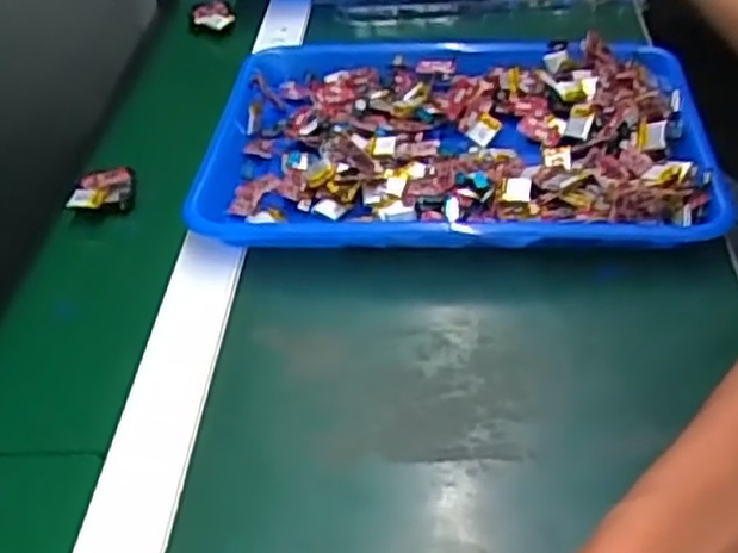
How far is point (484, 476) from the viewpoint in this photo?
0.435m

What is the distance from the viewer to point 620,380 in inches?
18.88

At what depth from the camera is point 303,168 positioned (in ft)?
2.042

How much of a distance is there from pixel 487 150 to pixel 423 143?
5.2 centimetres

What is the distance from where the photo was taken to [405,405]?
0.476 metres

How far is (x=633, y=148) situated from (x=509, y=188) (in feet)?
0.329

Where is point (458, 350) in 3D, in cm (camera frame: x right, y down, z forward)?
(4.9, 4.1, 50.3)

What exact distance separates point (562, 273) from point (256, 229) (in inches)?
7.36

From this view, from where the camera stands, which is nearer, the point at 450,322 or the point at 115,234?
the point at 450,322

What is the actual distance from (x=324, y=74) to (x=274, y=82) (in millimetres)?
39

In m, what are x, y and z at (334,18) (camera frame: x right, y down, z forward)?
(-0.032, -0.237, 0.854)

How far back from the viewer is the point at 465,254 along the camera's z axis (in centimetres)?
56.6

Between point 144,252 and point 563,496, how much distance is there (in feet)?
1.185

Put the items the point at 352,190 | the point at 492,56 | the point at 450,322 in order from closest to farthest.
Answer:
the point at 450,322 < the point at 352,190 < the point at 492,56

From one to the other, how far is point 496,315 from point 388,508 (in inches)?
5.90

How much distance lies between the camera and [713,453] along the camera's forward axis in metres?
0.367

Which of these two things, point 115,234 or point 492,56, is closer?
point 115,234

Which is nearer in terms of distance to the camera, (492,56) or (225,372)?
(225,372)

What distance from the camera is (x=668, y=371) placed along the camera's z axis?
48.1 centimetres

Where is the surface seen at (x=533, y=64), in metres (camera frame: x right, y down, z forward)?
(0.126, -0.163, 0.707)

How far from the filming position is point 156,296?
2.257ft

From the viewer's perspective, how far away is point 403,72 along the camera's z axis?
0.717 m

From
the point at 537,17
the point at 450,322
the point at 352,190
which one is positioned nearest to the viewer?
the point at 450,322
